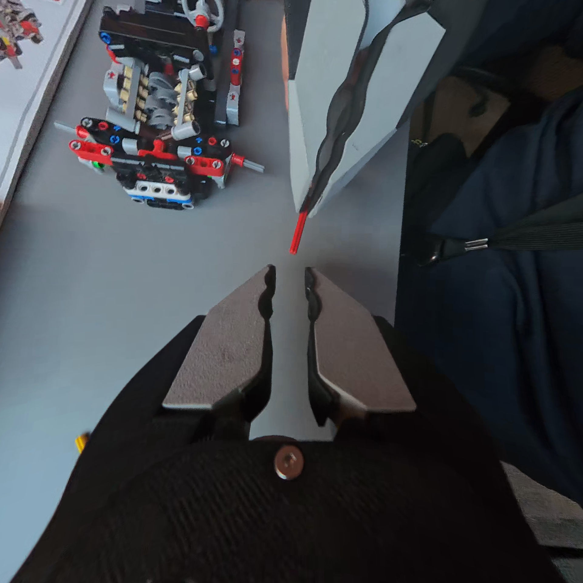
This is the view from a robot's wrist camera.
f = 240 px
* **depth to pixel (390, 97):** 122 millimetres
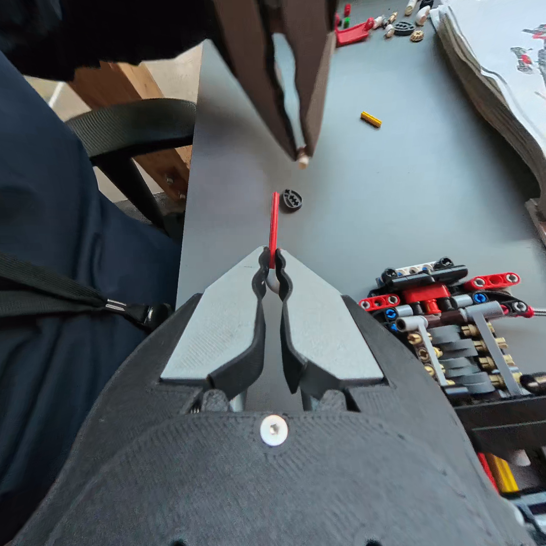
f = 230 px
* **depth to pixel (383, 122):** 217 millimetres
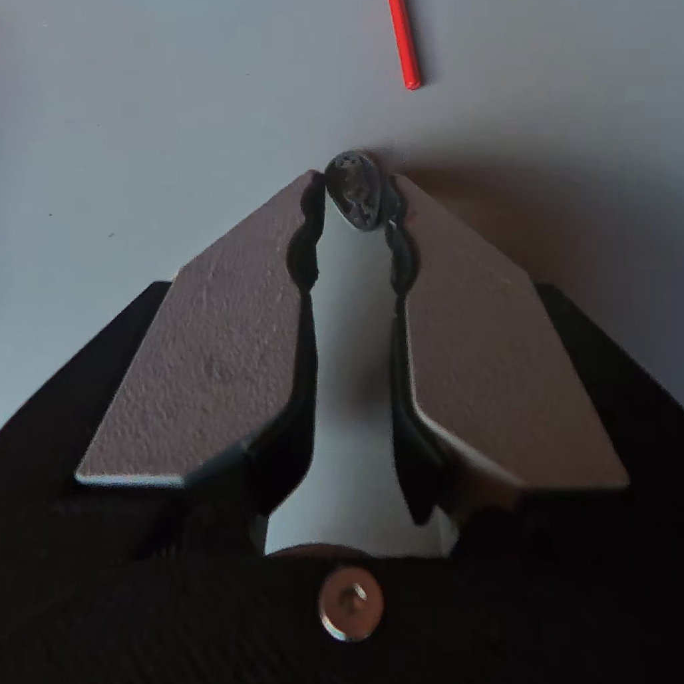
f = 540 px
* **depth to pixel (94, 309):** 168 millimetres
